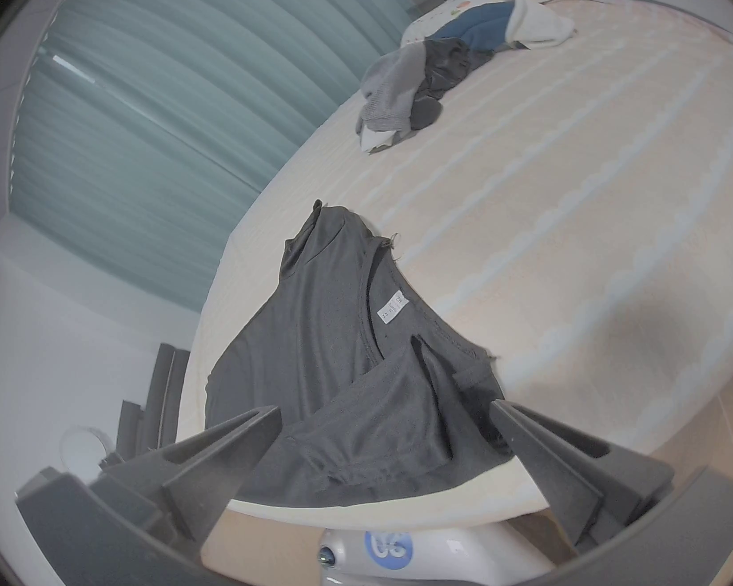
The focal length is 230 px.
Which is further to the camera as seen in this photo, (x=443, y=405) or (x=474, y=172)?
(x=474, y=172)

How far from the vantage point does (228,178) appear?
4.661ft

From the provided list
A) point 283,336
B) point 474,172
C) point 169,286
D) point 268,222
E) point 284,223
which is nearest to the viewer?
point 474,172

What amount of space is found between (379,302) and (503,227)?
13.9 cm

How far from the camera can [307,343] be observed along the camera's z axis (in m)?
0.284

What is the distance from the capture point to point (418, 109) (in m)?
0.314

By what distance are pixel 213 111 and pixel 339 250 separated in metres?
1.614

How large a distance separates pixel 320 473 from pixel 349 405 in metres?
0.067

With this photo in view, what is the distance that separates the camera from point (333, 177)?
49.8 cm

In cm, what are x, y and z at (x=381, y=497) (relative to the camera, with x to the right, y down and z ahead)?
(0.9, 15.9, 14.2)

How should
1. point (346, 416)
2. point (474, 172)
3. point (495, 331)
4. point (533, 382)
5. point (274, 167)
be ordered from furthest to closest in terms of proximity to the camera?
point (274, 167), point (474, 172), point (346, 416), point (495, 331), point (533, 382)

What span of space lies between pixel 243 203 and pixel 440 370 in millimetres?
1900

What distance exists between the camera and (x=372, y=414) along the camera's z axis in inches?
6.60

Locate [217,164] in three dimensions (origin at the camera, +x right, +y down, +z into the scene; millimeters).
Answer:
(-1053, -892, 1332)

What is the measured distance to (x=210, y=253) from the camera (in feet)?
6.150

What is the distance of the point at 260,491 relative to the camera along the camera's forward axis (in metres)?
0.236

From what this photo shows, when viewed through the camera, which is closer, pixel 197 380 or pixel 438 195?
pixel 438 195

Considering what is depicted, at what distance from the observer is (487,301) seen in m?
0.164

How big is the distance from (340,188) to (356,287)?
0.269 m

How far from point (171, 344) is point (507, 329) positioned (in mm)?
2740

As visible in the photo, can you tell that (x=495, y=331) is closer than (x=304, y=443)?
Yes

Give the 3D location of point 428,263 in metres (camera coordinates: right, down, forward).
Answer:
(0.061, -0.029, 0.219)

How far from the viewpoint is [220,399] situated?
0.439 meters
